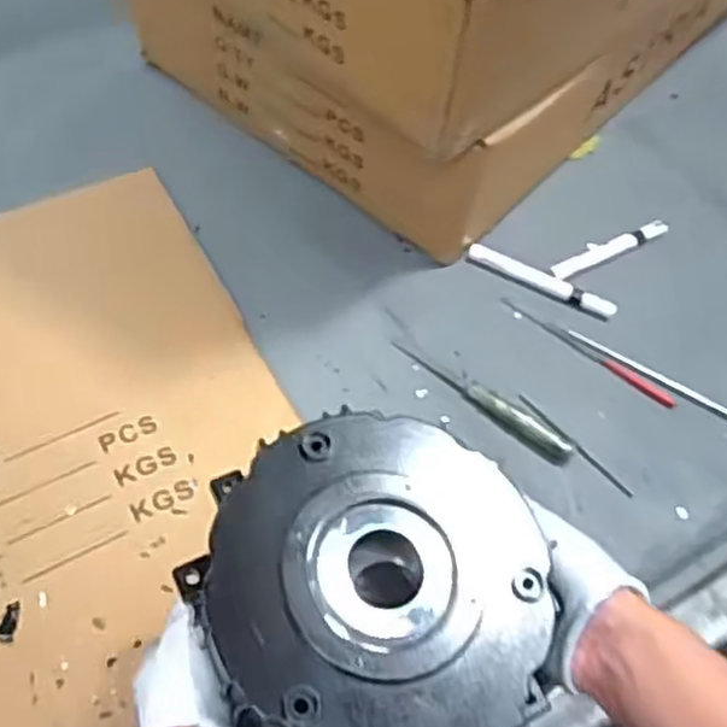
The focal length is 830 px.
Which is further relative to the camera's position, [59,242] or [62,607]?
[59,242]

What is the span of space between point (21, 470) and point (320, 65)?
1.339 feet

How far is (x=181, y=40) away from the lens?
2.787 feet

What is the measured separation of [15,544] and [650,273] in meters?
0.61

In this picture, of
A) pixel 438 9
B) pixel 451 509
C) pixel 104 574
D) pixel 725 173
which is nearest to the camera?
pixel 451 509

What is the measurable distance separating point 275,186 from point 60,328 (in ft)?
0.87

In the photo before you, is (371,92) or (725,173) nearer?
(371,92)

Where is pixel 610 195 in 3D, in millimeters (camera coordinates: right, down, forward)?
(258, -176, 878)

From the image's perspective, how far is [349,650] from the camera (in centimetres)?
39.2

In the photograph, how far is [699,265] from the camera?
2.731 feet

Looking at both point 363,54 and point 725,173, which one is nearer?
point 363,54

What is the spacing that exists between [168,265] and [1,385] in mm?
177

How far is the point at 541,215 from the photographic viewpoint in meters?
0.85

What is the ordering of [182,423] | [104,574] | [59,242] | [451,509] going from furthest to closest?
[59,242] → [182,423] → [104,574] → [451,509]

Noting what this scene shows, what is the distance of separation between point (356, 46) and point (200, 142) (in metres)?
0.31

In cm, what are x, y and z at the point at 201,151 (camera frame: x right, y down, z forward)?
(-17.5, -22.9, 88.3)

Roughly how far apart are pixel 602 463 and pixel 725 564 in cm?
11.7

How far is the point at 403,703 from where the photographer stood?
1.268 ft

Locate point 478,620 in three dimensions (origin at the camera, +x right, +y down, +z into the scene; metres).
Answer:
(0.054, 0.122, 0.409)

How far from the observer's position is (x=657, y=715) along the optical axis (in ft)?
1.37

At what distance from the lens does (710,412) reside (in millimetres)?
750

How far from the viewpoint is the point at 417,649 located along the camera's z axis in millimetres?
397

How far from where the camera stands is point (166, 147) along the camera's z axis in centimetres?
90.7
